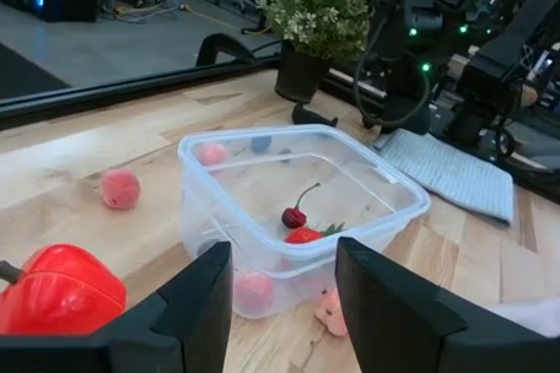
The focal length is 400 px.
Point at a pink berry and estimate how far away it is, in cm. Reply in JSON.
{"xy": [120, 188], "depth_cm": 30.8}
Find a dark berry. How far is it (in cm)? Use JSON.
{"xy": [262, 141], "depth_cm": 30.6}
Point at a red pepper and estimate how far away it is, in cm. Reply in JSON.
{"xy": [63, 298], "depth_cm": 18.6}
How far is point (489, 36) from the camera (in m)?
0.579
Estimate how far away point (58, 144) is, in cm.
36.1
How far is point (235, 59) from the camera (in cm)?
68.4
